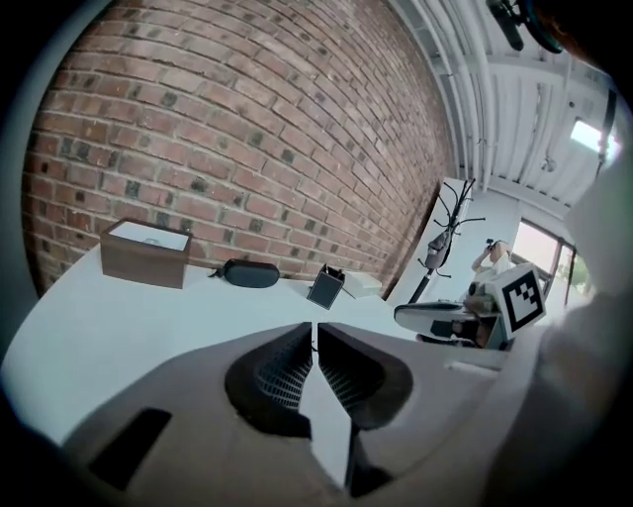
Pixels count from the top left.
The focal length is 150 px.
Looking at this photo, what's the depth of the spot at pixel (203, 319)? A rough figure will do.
It's 242 millimeters away.
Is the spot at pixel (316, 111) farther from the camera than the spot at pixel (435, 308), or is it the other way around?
The more distant is the spot at pixel (316, 111).
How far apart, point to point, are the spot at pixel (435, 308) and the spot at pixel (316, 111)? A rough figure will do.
Roughly 586 millimeters.
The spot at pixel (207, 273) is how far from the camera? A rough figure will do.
Estimated at 369 millimeters.
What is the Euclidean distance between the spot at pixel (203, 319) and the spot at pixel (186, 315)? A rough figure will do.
Roughly 35 millimeters in a straight line.
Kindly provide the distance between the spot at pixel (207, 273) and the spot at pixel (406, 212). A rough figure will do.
About 1205 millimeters.
